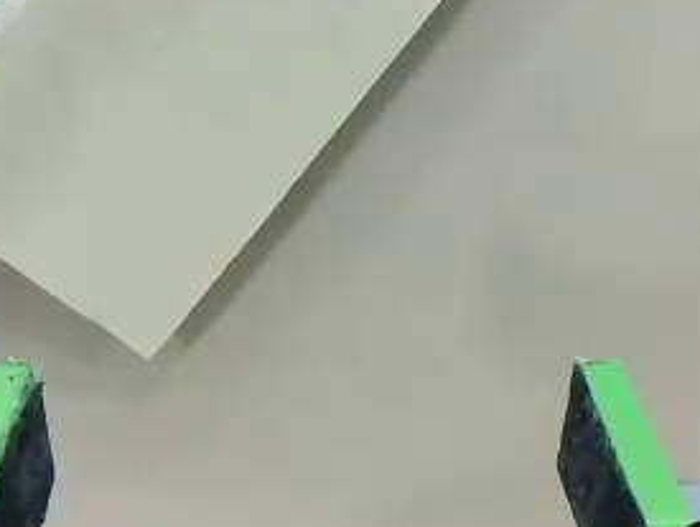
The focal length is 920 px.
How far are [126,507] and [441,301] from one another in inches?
6.70

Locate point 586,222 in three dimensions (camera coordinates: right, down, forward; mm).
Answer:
(110, -18, 417)

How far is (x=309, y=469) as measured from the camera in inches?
15.92

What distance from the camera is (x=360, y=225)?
1.343 ft

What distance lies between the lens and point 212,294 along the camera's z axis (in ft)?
1.325

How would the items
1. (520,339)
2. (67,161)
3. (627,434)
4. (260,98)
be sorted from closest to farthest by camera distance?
1. (627,434)
2. (67,161)
3. (260,98)
4. (520,339)

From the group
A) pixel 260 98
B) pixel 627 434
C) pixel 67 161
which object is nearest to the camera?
pixel 627 434

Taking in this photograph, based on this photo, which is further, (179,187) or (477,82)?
(477,82)

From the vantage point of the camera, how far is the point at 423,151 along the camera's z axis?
412 mm

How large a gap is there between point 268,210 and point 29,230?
0.098 metres

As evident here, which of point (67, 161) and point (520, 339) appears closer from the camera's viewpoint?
point (67, 161)

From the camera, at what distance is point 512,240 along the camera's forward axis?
1.358 feet

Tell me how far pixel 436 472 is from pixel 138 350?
0.143 m

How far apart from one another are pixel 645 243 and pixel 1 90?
29.0 cm

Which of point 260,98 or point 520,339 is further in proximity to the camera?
point 520,339

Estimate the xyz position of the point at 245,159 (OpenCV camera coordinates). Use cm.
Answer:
(-4.2, -4.1, 36.4)

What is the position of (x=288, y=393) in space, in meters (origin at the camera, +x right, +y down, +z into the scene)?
(-0.027, 0.058, 0.405)

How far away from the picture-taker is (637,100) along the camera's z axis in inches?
16.58

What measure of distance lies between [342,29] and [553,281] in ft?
0.492

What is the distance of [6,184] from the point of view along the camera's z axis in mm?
323

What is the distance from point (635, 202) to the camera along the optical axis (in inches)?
16.48

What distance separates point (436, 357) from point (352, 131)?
0.356ft

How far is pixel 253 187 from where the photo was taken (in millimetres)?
369
